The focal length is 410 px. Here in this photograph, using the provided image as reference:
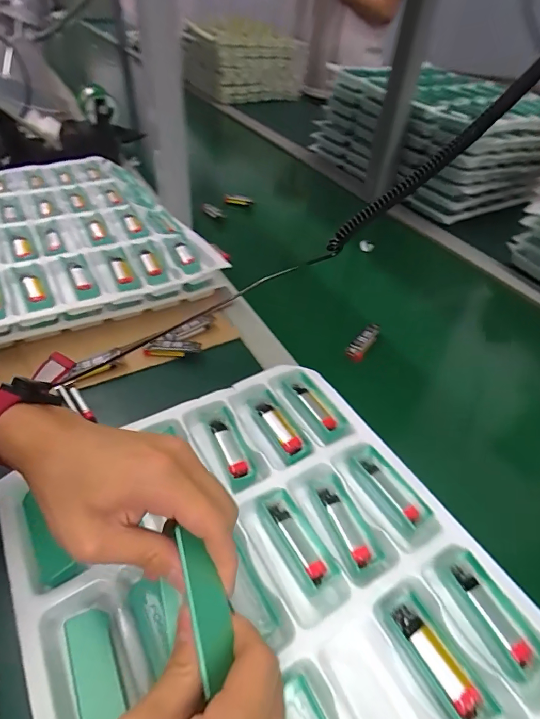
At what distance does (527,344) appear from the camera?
0.805m

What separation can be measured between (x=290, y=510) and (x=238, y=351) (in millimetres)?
221

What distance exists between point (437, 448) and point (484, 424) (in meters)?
0.124

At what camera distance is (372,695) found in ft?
0.887

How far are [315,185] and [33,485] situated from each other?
1020 millimetres

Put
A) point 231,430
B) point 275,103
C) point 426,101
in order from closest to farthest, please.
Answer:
point 231,430 → point 426,101 → point 275,103

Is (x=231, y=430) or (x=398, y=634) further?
(x=231, y=430)

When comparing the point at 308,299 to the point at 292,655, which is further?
the point at 308,299

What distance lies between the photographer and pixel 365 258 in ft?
2.593

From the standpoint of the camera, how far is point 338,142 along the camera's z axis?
953mm

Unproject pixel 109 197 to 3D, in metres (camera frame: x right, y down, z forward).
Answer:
(-0.260, -0.264, 0.661)

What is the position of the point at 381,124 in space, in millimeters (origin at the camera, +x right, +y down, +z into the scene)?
(229, -484, 838)

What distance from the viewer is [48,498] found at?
8.17 inches

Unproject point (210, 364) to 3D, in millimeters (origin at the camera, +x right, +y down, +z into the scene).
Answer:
(-69, 6, 472)

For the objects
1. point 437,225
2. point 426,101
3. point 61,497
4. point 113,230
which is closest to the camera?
point 61,497

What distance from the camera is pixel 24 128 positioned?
75.3 cm

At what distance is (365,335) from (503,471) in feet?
2.064

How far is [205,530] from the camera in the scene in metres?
0.211

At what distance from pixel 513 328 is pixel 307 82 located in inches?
43.73

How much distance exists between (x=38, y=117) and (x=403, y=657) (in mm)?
976

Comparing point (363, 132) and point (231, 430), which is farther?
point (363, 132)

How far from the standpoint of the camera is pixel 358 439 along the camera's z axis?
15.65 inches

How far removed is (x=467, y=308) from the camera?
32.04 inches
